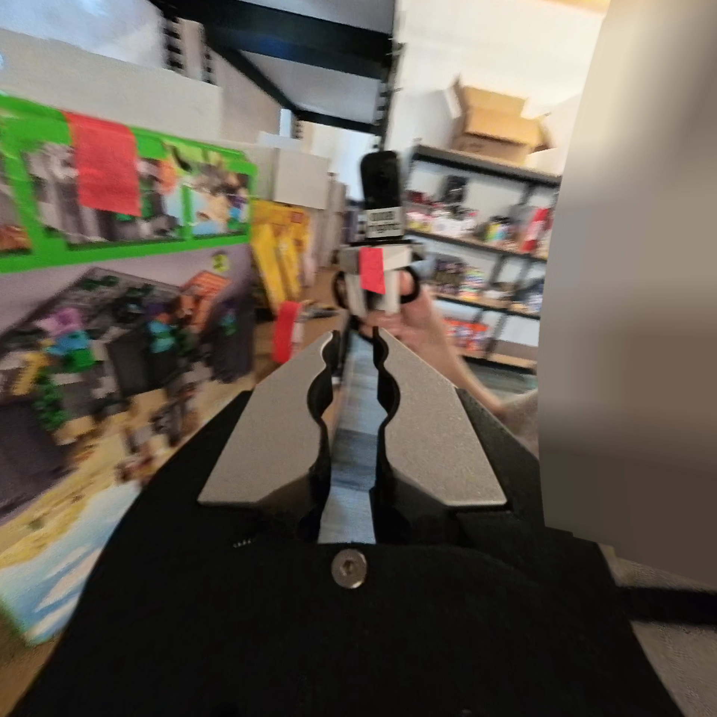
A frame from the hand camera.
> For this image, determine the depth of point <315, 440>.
3.1 inches
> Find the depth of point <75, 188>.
4.9 inches
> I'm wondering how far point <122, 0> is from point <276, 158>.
23.3 inches
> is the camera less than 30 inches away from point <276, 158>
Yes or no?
yes
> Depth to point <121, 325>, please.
6.3 inches
